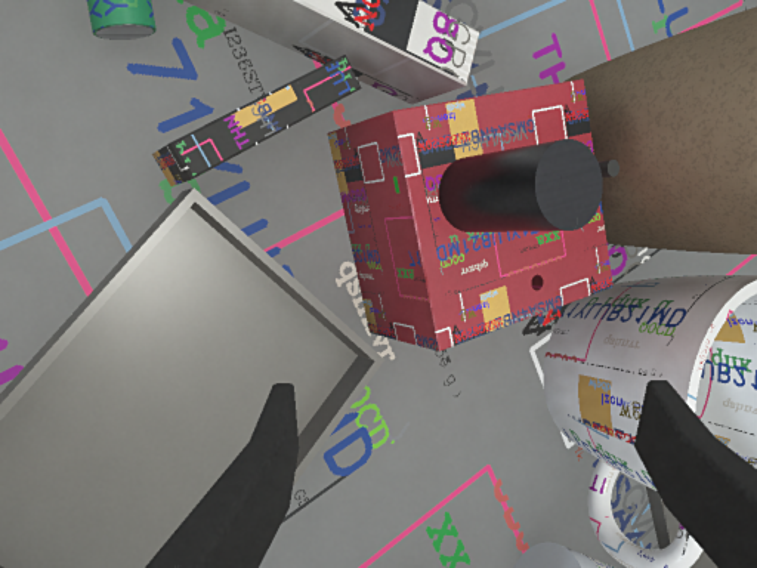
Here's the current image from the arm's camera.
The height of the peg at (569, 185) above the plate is 4.5 centimeters.
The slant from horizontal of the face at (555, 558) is 90°.
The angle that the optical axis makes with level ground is 61°.
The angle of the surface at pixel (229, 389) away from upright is 90°.
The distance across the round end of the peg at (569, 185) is 2.4 centimeters.
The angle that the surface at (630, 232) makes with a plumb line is 4°.
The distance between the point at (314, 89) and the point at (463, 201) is 5.9 centimeters.
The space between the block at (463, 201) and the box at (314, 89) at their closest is 0.9 centimeters.
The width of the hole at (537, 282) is 0.6 centimeters.
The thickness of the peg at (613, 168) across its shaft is 0.5 centimeters.
